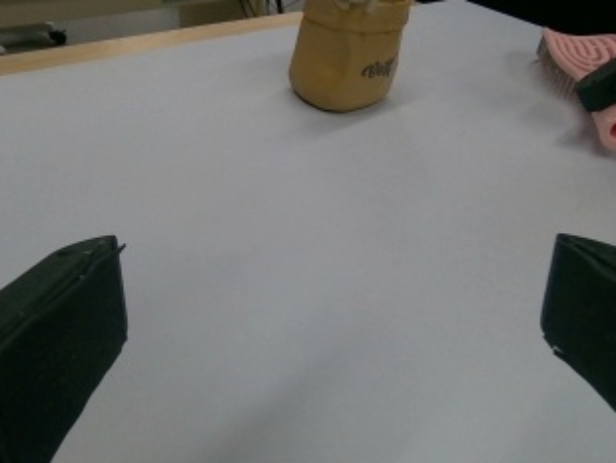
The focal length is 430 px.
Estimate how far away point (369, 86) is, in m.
0.322
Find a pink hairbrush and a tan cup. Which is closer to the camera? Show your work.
Pink hairbrush: at (573, 54), depth ≈ 39.1 cm
Tan cup: at (343, 62), depth ≈ 30.3 cm
Depths: 30.3 < 39.1
Closer: tan cup
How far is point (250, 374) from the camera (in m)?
0.164
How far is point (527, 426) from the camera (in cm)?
15.8
